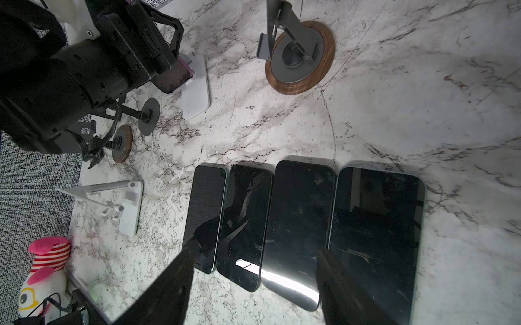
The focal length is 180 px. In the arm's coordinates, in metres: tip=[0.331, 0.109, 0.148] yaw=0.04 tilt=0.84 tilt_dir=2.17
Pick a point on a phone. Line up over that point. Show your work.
Phone: pixel (209, 185)
Where the gripper would land: (309, 227)
Offset right in the picture ≈ -0.155 m
Offset up in the picture ≈ 0.049 m
Picture right, in the arm's axes = (cos(yaw), sin(yaw)) = (cos(0.04), sin(0.04)) = (0.999, 0.040)
Picture up, in the arm's axes = (-sin(yaw), cos(yaw)) = (-0.040, 0.999)
Move = offset right × picture right + offset up × picture up = -0.155 × (0.999, 0.040) + 0.049 × (-0.040, 0.999) = (-0.157, 0.043) m
Goal = tip + move = (0.331, 0.109) + (-0.157, 0.043) = (0.174, 0.152) m
Distance to move = √((-0.157)² + 0.043²) = 0.163 m
Lined up before the move (within 0.02 m)? 0.163 ≥ 0.02, so no
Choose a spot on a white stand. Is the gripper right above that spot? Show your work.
White stand: pixel (131, 214)
Where the gripper would land: (309, 227)
Offset right in the picture ≈ -0.382 m
Offset up in the picture ≈ 0.000 m
Picture right, in the arm's axes = (cos(yaw), sin(yaw)) = (cos(0.04), sin(0.04)) = (0.999, 0.040)
Picture up, in the arm's axes = (-sin(yaw), cos(yaw)) = (-0.040, 0.999)
Move = offset right × picture right + offset up × picture up = -0.382 × (0.999, 0.040) + 0.000 × (-0.040, 0.999) = (-0.382, -0.015) m
Goal = tip + move = (0.331, 0.109) + (-0.382, -0.015) = (-0.051, 0.094) m
Distance to move = √((-0.382)² + (-0.015)²) = 0.382 m
Lined up (within 0.02 m)? 0.382 ≥ 0.02, so no
